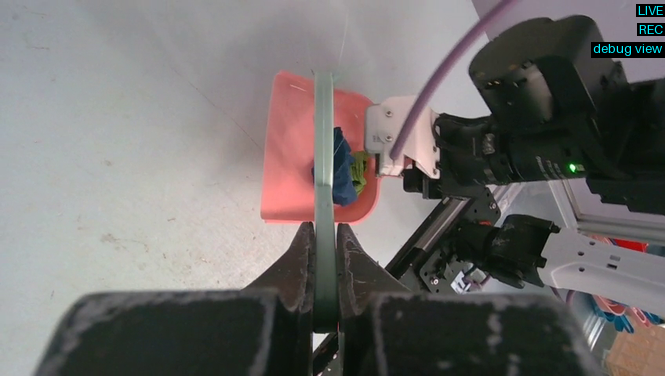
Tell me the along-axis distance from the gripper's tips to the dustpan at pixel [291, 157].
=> 7.3 inches
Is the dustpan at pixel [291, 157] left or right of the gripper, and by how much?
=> 1.8 inches to the left
